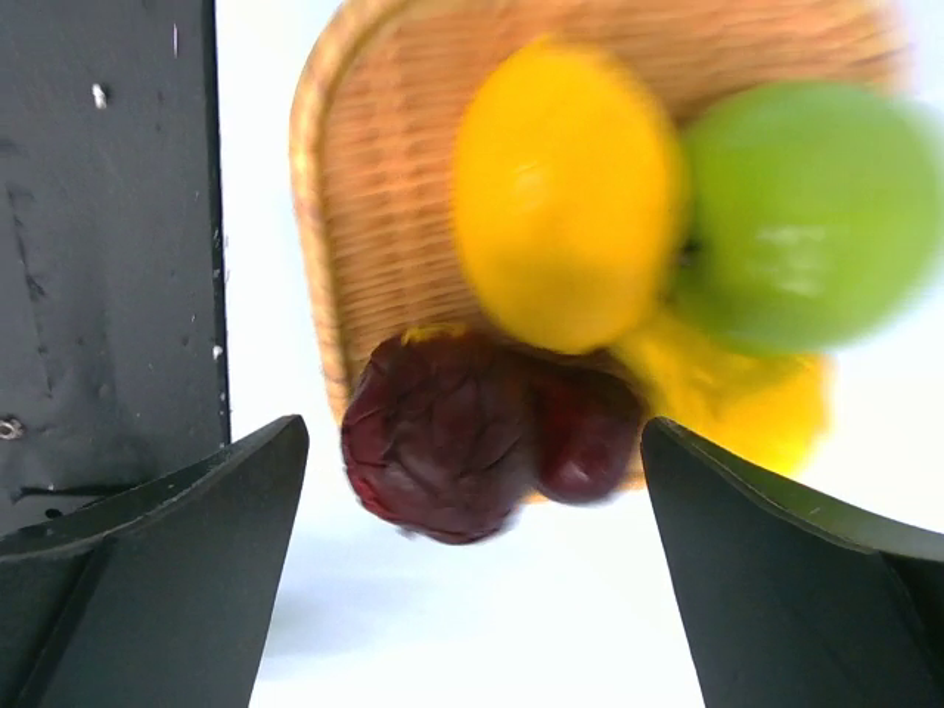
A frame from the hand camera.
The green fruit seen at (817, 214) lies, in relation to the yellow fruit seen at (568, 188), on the right side of it in the image.
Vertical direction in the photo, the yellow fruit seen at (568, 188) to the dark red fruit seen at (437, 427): down.
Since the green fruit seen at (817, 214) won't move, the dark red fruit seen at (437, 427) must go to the right in the image to meet it.
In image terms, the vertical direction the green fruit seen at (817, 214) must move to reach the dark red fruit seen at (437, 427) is down.
